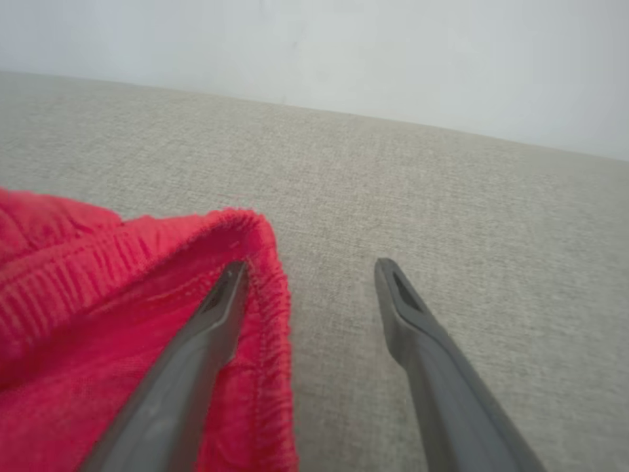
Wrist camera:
Could you figure out which of pixel column 476, row 39 and pixel column 107, row 69 is farther away?
=> pixel column 107, row 69
Of pixel column 415, row 322 and pixel column 555, row 108, is the latter farther from the camera?
=> yes
Estimate depth: pixel column 575, row 451.
=> 0.082 m
Range to pixel column 320, row 187?
=> 0.166 m
